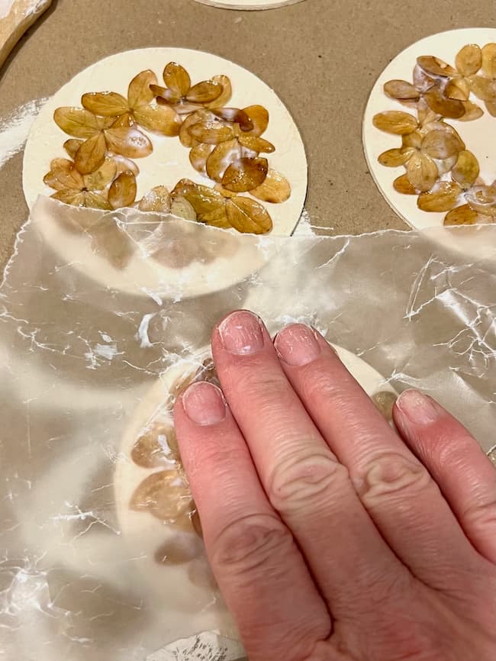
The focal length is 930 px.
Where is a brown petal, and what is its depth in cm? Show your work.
Location: (128, 142)
Opposite edges: (105, 135), (152, 149)
Apparent size = sqrt((152 - 105)^2 + (149 - 135)^2) = 49 px
Real size ≈ 1.3 cm
Distance = focal length * real size / apparent size = 930 * 1.3 / 49 = 24.7 cm
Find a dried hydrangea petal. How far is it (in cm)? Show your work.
Location: (162, 496)
Opposite edges: (133, 494), (191, 498)
Apparent size = sqrt((191 - 133)^2 + (498 - 494)^2) = 58 px
Real size ≈ 1.4 cm
Distance = focal length * real size / apparent size = 930 * 1.4 / 58 = 22.4 cm
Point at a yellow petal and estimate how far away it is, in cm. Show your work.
Location: (76, 121)
Opposite edges: (53, 114), (98, 130)
Apparent size = sqrt((98 - 53)^2 + (130 - 114)^2) = 48 px
Real size ≈ 1.3 cm
Distance = focal length * real size / apparent size = 930 * 1.3 / 48 = 25.2 cm
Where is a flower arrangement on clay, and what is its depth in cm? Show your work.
Location: (197, 133)
Opposite edges: (55, 121), (288, 183)
Apparent size = sqrt((288 - 55)^2 + (183 - 121)^2) = 241 px
Real size ≈ 6.6 cm
Distance = focal length * real size / apparent size = 930 * 6.6 / 241 = 25.5 cm
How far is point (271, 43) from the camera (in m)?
0.276
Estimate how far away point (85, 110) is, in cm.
25.5
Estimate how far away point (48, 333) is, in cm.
23.9
